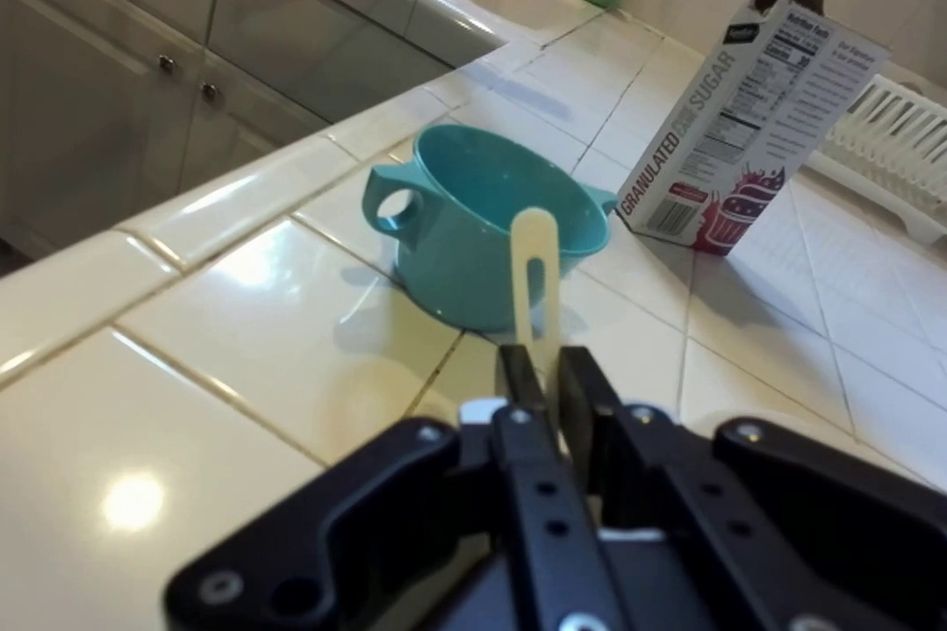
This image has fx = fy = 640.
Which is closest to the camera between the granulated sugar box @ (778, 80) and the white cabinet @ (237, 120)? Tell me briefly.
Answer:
I'd say the granulated sugar box.
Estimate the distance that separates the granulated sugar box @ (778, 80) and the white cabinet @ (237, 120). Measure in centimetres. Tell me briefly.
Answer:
That's roughly 72.3 cm.
